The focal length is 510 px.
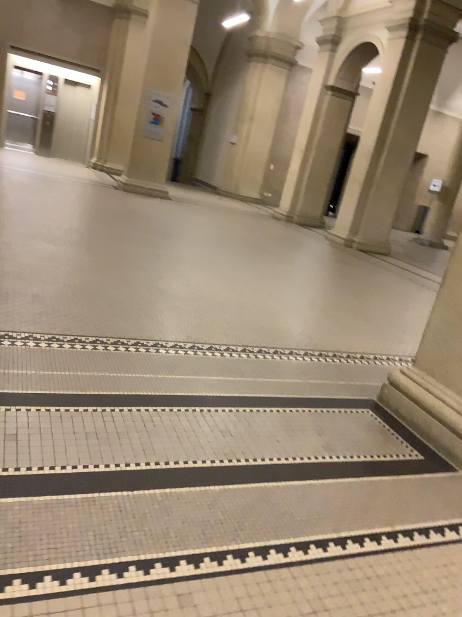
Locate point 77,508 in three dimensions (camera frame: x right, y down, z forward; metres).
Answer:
(-0.51, 0.69, 1.71)

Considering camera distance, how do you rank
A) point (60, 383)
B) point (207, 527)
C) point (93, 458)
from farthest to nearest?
point (60, 383) → point (93, 458) → point (207, 527)

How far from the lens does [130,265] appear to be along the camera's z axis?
4.85 meters

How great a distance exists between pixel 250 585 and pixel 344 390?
1818 millimetres

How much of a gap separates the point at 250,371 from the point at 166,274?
1.92 m

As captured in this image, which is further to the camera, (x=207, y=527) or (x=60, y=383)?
(x=60, y=383)

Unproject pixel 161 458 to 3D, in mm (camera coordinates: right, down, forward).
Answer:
(-281, 634, 2086)

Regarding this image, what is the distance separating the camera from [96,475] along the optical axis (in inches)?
74.2

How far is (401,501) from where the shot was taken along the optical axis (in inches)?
85.8

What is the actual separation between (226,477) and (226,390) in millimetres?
813

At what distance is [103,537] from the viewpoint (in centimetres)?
161

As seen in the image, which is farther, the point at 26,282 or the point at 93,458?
the point at 26,282

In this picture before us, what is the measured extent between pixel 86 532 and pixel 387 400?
2.00 meters

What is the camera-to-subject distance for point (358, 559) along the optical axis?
1.79 metres

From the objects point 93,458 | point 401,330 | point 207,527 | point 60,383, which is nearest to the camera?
point 207,527

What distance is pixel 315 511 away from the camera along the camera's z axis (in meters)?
1.99

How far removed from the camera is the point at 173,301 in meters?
4.15

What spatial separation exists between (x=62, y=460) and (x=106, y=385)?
2.21 feet

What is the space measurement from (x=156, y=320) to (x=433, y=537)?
2267 millimetres

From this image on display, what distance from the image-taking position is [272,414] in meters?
2.71

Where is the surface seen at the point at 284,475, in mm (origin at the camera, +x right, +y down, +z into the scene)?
(229, 736, 2184)

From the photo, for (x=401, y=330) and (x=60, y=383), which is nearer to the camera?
(x=60, y=383)

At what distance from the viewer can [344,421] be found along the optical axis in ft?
9.22
